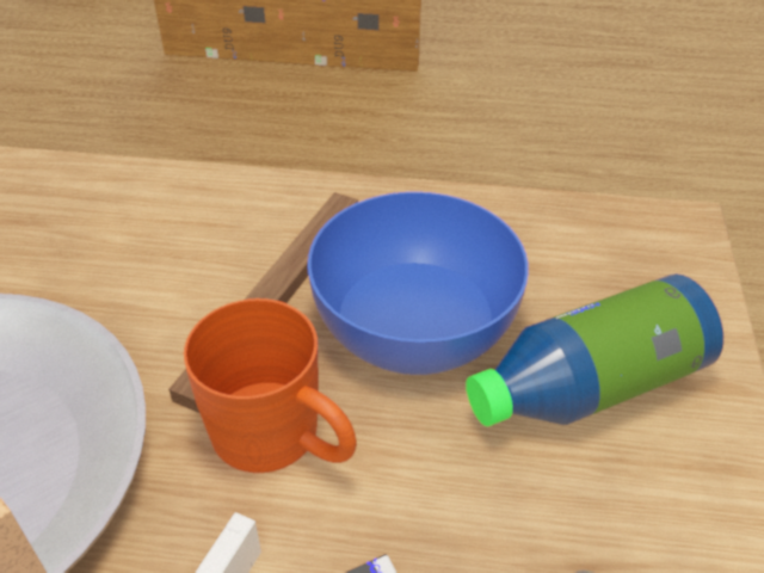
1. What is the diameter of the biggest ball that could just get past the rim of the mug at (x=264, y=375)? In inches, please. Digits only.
2.7
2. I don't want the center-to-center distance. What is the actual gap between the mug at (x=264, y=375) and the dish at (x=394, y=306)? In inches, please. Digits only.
0.9
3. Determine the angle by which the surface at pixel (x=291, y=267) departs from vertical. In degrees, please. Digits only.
90
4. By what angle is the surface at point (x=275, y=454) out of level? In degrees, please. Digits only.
86
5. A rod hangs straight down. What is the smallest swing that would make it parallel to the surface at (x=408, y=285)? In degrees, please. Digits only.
90
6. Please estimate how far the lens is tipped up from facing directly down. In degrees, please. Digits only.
45
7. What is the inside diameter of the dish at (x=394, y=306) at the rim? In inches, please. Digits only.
5.3
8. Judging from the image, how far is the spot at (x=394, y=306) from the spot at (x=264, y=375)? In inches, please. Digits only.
4.1
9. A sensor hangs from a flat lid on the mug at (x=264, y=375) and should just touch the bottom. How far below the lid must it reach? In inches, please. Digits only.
2.8
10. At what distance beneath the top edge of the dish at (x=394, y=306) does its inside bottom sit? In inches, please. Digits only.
2.0
